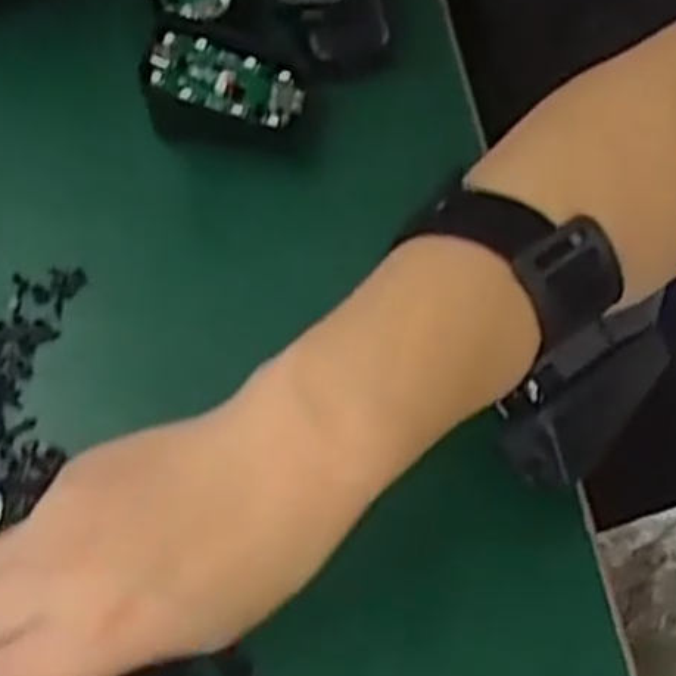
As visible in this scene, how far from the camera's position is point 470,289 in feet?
1.06

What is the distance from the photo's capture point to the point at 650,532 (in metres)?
0.50

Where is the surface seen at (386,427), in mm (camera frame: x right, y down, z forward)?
(14, 26, 303)

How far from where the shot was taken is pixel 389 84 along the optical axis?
0.47 meters

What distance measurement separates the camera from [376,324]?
0.31 meters

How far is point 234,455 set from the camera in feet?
0.96

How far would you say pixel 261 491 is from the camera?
293 mm

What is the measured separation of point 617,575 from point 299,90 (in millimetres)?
266

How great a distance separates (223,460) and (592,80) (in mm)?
189

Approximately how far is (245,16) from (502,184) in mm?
160

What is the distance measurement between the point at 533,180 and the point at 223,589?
0.19 m

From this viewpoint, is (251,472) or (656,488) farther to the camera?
(656,488)

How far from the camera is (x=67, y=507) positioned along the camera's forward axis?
0.30 meters

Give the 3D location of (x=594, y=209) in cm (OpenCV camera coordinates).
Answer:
(9.2, -4.6, 37.9)

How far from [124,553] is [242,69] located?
0.774ft

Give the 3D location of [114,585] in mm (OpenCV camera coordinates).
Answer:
(-62, 69, 284)

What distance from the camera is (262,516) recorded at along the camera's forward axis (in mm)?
292

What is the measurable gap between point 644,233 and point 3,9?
0.989ft

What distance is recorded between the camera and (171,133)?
446mm
